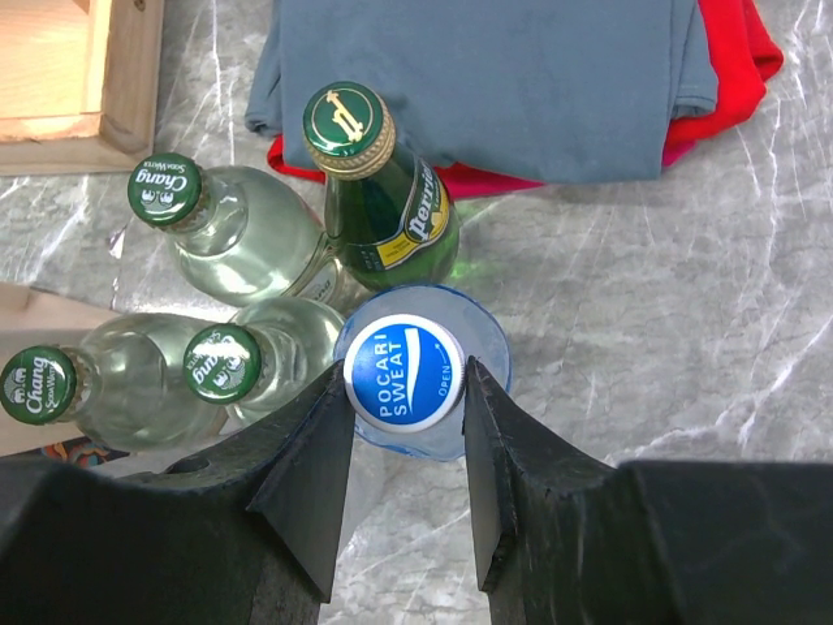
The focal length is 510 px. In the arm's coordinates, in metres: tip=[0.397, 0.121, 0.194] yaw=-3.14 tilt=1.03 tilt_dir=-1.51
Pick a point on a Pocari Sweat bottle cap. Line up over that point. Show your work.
Pocari Sweat bottle cap: at (404, 361)
Spot straight below the gripper: (407, 372)
Offset right in the picture ~ 0.002 m
Offset up in the picture ~ 0.003 m
Picture right, in the arm's axes = (cos(yaw), sin(yaw)) = (cos(-3.14), sin(-3.14)) = (-1.000, -0.002)
Picture up, in the arm's axes = (-sin(yaw), cos(yaw)) = (0.002, -1.000)
Move = offset right * picture right + offset up * picture up = 0.002 * (-1.000, -0.002) + 0.003 * (0.002, -1.000) = (-0.002, -0.003) m
New position = tip + move = (0.397, 0.121) + (-0.002, -0.003) = (0.395, 0.118) m
Length of the move = sqrt((-0.002)**2 + (-0.003)**2) = 0.004 m
Lined up already (within 0.02 m)? 0.004 < 0.02, so yes
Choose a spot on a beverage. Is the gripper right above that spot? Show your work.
Beverage: at (392, 222)
Spot straight below the gripper: (407, 372)
Offset right in the picture ~ -0.013 m
Offset up in the picture ~ 0.062 m
Picture right, in the arm's axes = (cos(yaw), sin(yaw)) = (cos(-3.14), sin(-3.14)) = (-1.000, -0.002)
Picture up, in the arm's axes = (-sin(yaw), cos(yaw)) = (0.002, -1.000)
Move = offset right * picture right + offset up * picture up = -0.013 * (-1.000, -0.002) + 0.062 * (0.002, -1.000) = (0.013, -0.062) m
New position = tip + move = (0.397, 0.121) + (0.013, -0.062) = (0.410, 0.059) m
Length of the move = sqrt(0.013**2 + (-0.062)**2) = 0.063 m
Lined up (within 0.02 m)? 0.063 >= 0.02, so no
